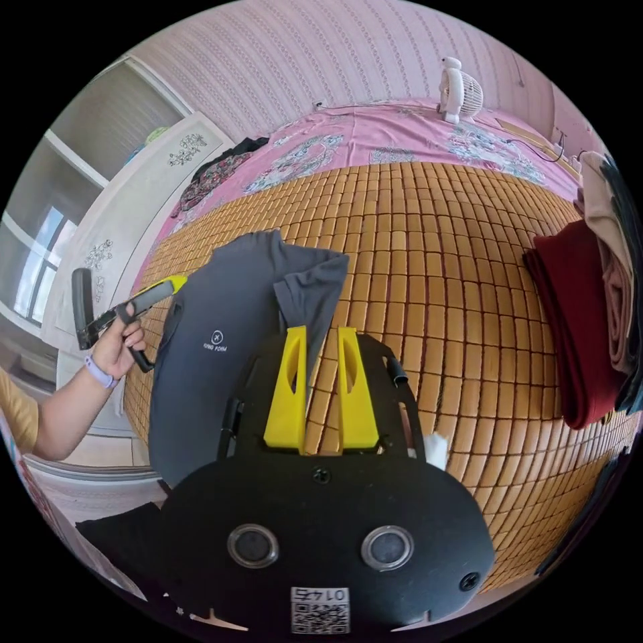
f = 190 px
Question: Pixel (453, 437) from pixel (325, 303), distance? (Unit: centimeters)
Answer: 24.8 centimeters.

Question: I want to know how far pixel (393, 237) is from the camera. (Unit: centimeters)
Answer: 27.5 centimeters.

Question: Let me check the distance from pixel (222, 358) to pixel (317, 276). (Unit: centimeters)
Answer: 23.1 centimeters.

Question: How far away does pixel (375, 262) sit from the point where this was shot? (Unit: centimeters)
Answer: 27.2 centimeters.

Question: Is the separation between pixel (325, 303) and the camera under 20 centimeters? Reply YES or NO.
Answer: NO.

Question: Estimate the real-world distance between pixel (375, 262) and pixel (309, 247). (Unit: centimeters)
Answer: 12.7 centimeters.

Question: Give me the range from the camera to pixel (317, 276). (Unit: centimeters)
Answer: 29.6 centimeters.

